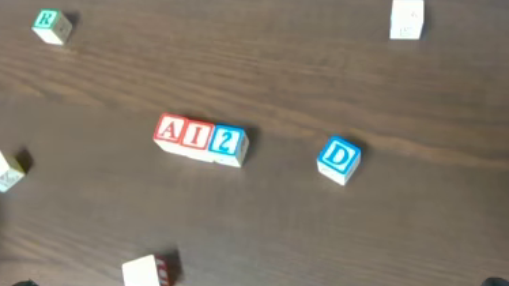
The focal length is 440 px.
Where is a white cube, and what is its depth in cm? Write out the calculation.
Pixel: (143, 271)
Opposite edges: (124, 284), (166, 270)
Size in the image = √((166 - 124)² + (284 - 270)²) = 44 px
Real size ≈ 4.0 cm
Distance = focal length × real size / size in the image = 440 × 4.0 / 44 = 40.0 cm
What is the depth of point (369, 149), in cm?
43.2
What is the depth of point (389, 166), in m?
0.42
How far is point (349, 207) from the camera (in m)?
0.41
